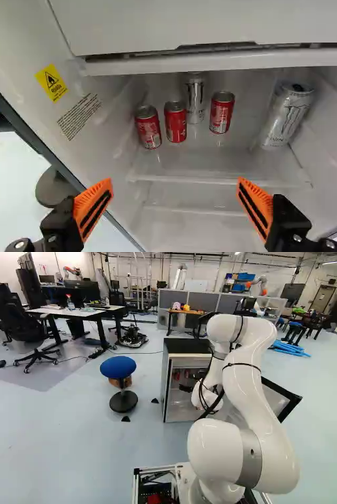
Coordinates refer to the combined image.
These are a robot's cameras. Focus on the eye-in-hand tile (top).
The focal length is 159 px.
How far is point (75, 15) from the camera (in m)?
0.16
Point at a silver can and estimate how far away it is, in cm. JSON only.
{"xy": [197, 101], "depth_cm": 43.6}
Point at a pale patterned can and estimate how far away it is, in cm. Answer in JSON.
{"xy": [286, 116], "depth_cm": 31.7}
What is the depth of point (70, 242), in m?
0.11
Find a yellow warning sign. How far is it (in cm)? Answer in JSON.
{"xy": [52, 82], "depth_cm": 17.7}
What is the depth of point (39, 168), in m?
0.93
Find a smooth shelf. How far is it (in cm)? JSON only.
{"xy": [219, 160], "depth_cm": 59.2}
